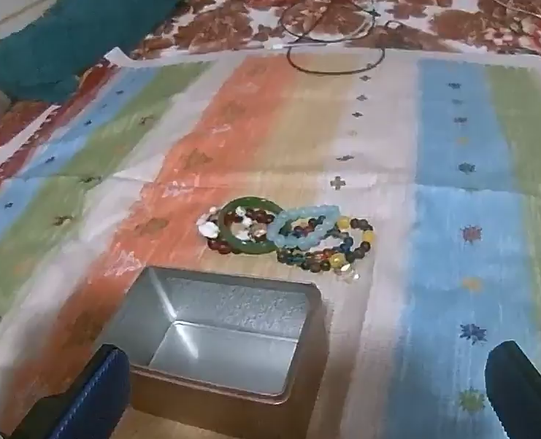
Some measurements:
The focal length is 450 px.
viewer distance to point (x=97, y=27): 94.4 cm
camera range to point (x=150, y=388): 28.0 cm
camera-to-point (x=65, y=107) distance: 81.5 cm
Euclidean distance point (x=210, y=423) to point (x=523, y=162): 45.4 cm
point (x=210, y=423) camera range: 28.8 cm
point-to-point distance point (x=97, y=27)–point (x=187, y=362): 89.7 cm
